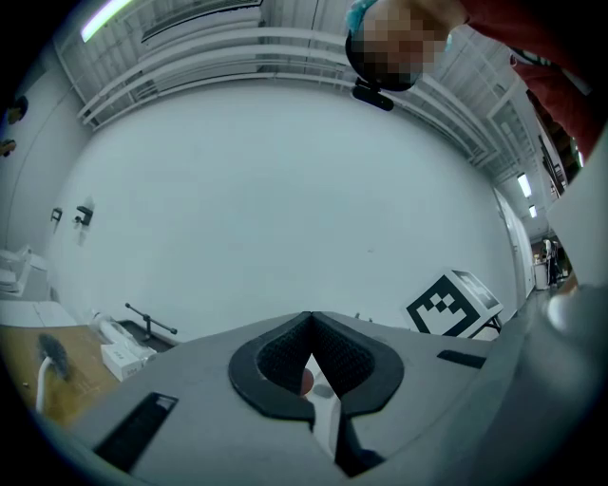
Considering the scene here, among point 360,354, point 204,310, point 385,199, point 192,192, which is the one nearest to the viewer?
point 360,354

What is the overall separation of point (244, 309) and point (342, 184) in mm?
624

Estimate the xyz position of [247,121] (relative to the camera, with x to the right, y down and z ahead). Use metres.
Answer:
(-0.359, -0.713, 0.671)

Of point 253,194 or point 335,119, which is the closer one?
point 253,194

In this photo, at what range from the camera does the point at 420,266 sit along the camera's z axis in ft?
1.826

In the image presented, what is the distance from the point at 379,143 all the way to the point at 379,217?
1.984 ft

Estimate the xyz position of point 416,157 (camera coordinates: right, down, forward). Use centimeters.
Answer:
(82.9, -64.4, 84.5)

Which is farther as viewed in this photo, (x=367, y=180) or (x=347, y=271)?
(x=367, y=180)

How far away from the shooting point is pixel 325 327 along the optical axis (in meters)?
0.088

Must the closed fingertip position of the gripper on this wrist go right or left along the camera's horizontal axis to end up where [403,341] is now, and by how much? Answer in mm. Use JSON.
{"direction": "right", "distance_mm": 42}

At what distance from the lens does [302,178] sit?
1.919 ft

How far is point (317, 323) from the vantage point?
96mm

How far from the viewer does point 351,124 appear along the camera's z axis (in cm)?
81.0

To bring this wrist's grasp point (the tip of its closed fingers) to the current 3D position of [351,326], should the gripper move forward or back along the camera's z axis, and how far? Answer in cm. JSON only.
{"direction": "back", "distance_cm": 2.7}

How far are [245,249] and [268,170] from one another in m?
0.356

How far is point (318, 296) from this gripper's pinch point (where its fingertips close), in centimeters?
36.8

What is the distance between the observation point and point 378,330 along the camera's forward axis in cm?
7.3

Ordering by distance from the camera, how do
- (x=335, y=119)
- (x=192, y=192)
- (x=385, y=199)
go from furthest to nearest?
1. (x=335, y=119)
2. (x=385, y=199)
3. (x=192, y=192)

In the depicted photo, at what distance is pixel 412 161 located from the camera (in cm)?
80.5

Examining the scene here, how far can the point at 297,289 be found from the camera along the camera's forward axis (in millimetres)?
450

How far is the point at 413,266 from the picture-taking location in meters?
0.550

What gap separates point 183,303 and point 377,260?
0.713 m

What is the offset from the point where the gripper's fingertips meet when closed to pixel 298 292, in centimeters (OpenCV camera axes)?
(-3.7, 11.3, 33.7)

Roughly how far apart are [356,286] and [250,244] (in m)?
0.399

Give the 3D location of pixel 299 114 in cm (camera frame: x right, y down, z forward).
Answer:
(-5.3, -83.7, 76.1)

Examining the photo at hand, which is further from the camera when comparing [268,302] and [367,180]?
[367,180]

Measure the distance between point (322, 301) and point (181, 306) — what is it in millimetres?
473
